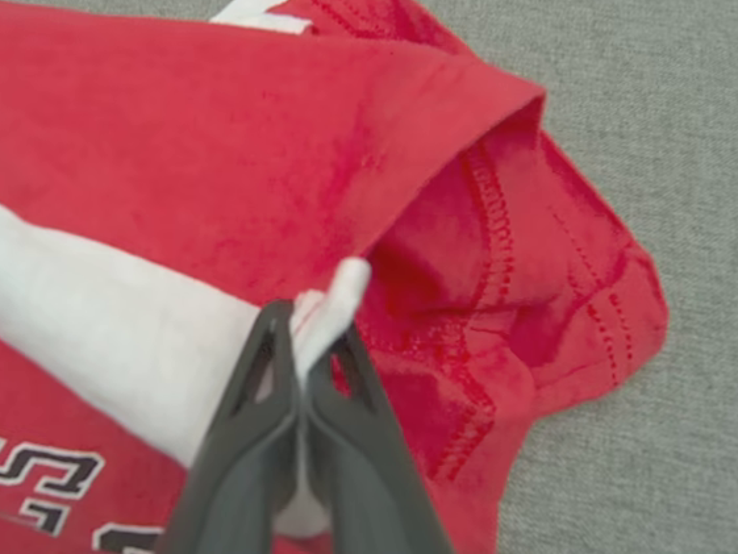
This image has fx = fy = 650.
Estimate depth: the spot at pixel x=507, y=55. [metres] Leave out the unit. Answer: 0.204
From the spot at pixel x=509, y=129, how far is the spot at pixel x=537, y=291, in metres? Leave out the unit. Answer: 0.032
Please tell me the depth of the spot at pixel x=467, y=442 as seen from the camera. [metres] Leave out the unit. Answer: 0.124
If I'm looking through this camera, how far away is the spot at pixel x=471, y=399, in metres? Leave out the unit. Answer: 0.125
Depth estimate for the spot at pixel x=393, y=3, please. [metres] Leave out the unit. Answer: 0.186
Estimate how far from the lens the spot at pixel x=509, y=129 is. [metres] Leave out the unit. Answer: 0.129
